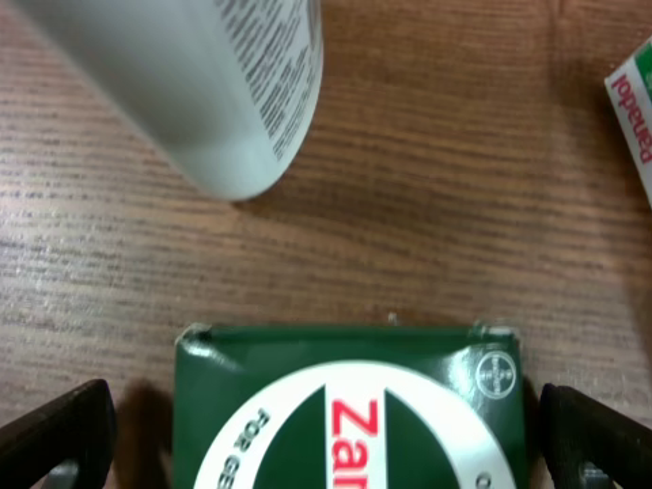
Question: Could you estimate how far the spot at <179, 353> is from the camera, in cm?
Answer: 7.7 cm

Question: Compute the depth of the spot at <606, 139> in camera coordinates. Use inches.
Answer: 4.4 in

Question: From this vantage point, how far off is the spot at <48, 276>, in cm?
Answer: 10.6 cm

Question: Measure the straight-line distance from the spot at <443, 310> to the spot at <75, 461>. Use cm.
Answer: 8.1 cm

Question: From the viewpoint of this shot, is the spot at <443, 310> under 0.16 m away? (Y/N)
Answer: Y

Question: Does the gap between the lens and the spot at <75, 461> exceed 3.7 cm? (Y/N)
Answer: Y

